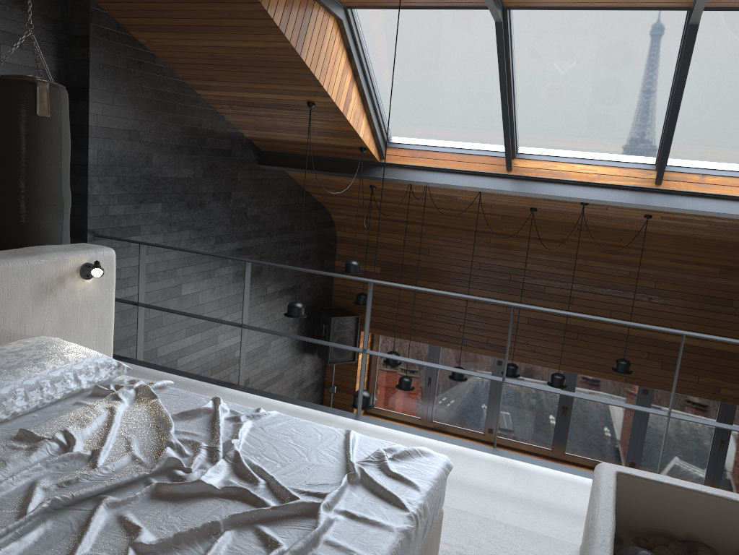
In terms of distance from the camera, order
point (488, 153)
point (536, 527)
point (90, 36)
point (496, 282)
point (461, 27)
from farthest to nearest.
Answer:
1. point (496, 282)
2. point (488, 153)
3. point (461, 27)
4. point (90, 36)
5. point (536, 527)

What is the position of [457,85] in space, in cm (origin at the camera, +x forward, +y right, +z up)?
(568, 78, 169)

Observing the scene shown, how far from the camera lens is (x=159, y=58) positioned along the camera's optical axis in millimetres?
5302

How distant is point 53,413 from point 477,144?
4781 millimetres

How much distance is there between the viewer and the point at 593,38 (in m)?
4.85

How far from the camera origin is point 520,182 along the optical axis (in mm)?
6044

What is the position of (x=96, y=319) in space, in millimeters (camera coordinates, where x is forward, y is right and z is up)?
(3275, -1398, -219)

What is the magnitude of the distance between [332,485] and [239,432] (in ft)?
1.52

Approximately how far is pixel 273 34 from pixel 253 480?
3424 millimetres

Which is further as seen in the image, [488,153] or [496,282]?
[496,282]

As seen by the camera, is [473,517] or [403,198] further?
[403,198]

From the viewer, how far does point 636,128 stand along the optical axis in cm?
546

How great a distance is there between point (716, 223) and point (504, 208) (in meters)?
2.08

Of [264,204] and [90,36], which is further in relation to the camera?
[264,204]

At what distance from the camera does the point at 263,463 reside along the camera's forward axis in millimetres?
2183

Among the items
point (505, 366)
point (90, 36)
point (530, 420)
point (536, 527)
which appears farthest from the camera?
point (530, 420)

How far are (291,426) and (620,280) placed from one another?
20.9 feet

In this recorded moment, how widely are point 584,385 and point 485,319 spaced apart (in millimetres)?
1642

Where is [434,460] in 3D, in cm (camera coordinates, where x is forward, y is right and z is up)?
(232, 24, -67)

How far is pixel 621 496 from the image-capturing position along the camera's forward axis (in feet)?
8.17

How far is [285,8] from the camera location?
4.44 meters

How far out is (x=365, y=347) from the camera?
4254 mm

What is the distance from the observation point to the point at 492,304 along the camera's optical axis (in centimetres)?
852
